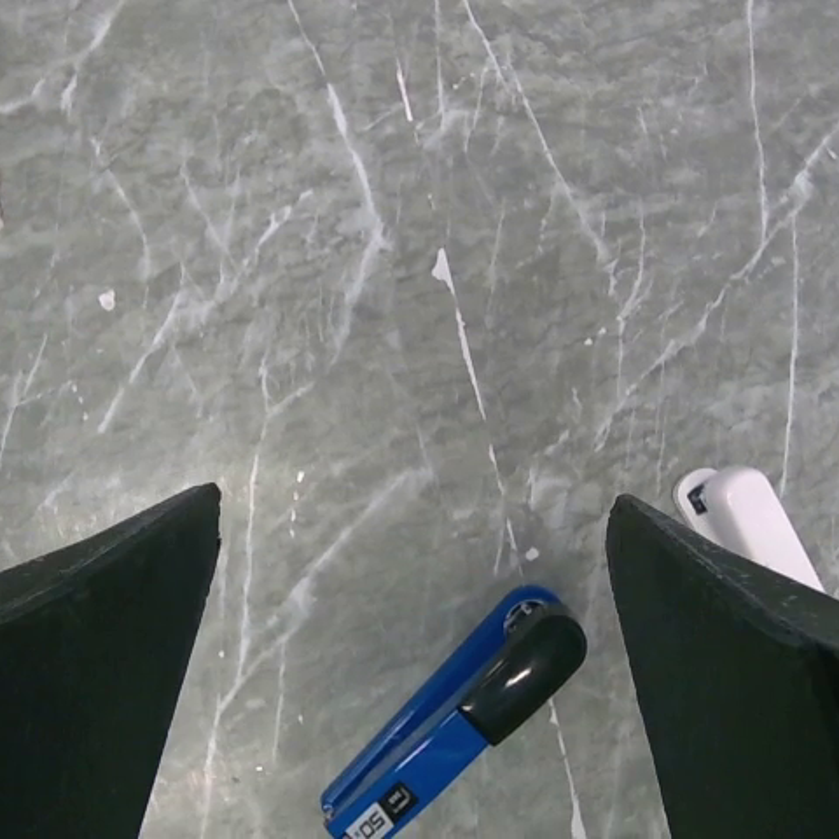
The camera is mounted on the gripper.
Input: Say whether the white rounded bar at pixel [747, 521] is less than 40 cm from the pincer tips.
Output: Yes
